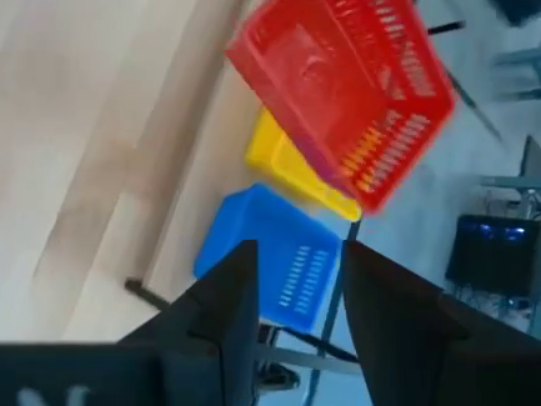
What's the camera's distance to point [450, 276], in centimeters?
Roughly 280.6 cm.

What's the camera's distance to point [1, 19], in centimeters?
Roughly 32.2 cm.

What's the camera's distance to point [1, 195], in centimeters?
Roughly 33.5 cm.

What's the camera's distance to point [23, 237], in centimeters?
Roughly 34.8 cm.

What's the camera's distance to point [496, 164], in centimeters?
Roughly 323.7 cm.

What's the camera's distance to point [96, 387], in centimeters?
Roughly 3.4 cm.

